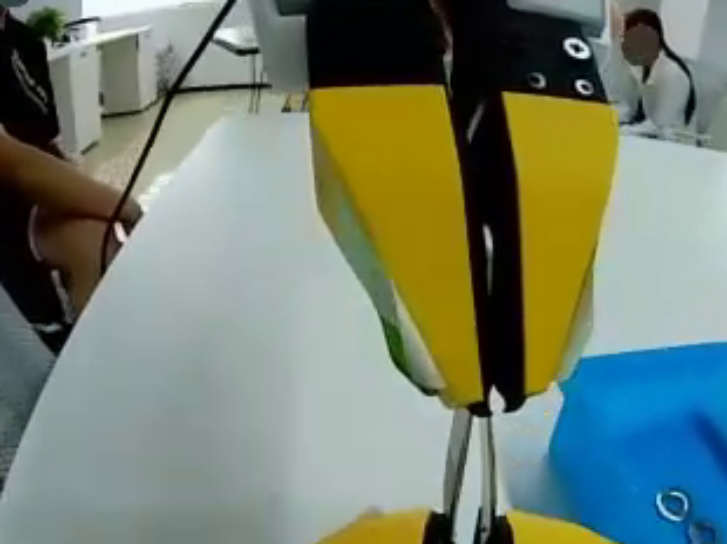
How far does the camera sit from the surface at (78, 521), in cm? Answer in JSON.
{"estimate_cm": 17.7}
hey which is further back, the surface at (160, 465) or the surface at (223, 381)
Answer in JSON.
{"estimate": "surface at (223, 381)"}
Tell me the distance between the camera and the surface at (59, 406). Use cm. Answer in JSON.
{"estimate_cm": 23.4}
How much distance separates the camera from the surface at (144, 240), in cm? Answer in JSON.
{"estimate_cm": 39.2}
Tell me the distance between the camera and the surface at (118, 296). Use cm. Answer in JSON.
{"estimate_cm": 32.3}
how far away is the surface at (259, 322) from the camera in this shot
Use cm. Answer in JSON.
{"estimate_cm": 30.5}
